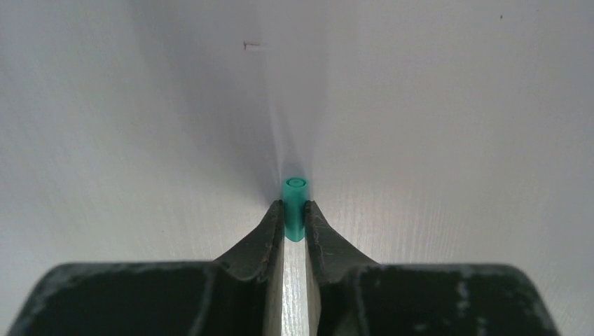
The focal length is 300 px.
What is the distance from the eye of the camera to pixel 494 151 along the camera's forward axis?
0.15m

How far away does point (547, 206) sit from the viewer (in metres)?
0.17

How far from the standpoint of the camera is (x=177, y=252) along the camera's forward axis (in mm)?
150

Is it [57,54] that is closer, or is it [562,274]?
[57,54]

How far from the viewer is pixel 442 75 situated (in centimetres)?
12.7

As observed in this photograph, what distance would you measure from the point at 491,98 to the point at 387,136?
0.05 m

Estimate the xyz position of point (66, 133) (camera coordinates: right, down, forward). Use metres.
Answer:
(-0.090, -0.014, 0.115)

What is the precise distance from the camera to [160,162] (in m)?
0.13

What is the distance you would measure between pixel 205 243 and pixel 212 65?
0.09 meters

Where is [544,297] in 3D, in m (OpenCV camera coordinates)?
(0.181, 0.094, 0.219)

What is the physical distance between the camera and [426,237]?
6.75 inches

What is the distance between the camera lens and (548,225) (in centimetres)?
18.3

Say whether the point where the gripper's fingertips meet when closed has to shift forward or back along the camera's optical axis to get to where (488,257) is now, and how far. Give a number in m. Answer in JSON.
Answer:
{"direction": "forward", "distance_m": 0.039}

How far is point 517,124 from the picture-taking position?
14.5 centimetres

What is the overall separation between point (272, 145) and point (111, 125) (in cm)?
6.4

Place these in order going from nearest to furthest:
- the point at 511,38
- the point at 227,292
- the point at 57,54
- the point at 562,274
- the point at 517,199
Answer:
the point at 227,292 → the point at 57,54 → the point at 511,38 → the point at 517,199 → the point at 562,274

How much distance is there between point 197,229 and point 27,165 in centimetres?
7.2

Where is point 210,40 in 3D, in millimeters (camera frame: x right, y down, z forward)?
(-32, -46, 108)

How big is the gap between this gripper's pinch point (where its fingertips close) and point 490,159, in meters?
0.10

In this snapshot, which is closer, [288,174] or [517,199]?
[288,174]

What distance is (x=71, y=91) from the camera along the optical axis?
0.356 ft

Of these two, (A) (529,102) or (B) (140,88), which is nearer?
(B) (140,88)

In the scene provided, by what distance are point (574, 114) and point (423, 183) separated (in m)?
0.08

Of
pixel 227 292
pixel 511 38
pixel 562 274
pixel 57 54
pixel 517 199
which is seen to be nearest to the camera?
pixel 227 292

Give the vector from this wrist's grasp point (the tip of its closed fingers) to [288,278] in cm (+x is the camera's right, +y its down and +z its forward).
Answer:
(-0.4, 4.4, 2.0)

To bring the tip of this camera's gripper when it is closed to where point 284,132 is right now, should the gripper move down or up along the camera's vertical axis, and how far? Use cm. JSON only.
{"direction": "up", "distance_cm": 3.3}

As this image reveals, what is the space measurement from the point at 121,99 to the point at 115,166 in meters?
0.03
